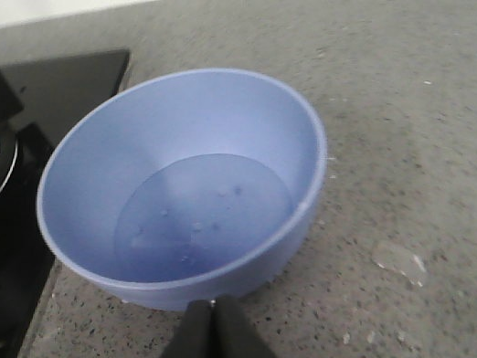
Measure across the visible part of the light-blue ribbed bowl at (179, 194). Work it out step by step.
Physical size ~ 13.9 cm
Opposite edges: (39, 223), (325, 157)
Size in pixels = sqrt((325 - 39)**2 + (223 - 157)**2) = 294 px
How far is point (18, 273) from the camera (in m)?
0.293
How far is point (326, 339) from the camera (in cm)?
22.7
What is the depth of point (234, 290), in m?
0.199
